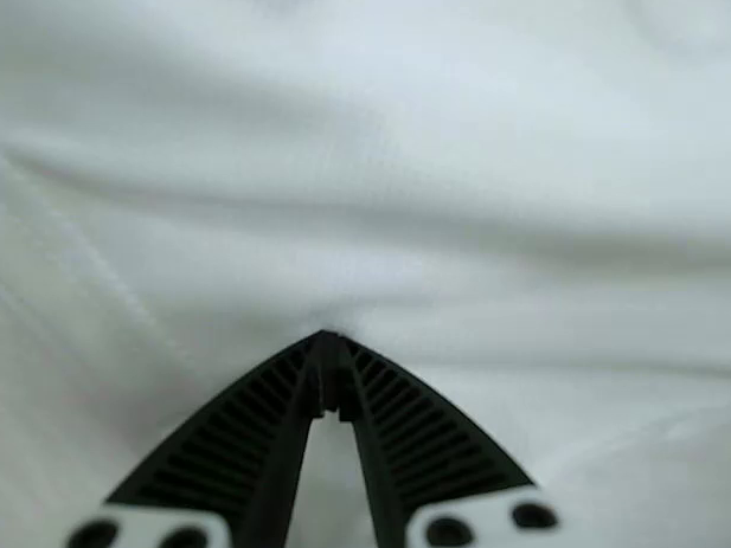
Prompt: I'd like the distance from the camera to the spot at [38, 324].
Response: roughly 134 mm

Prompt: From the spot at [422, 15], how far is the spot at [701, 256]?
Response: roughly 91 mm

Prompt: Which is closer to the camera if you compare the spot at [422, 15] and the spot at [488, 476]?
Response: the spot at [488, 476]

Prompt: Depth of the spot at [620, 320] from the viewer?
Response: roughly 131 mm

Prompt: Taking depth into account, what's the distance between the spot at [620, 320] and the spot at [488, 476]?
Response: roughly 67 mm

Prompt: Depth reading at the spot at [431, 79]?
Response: roughly 123 mm

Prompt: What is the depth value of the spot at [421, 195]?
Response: roughly 118 mm

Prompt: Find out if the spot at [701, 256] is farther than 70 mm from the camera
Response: yes

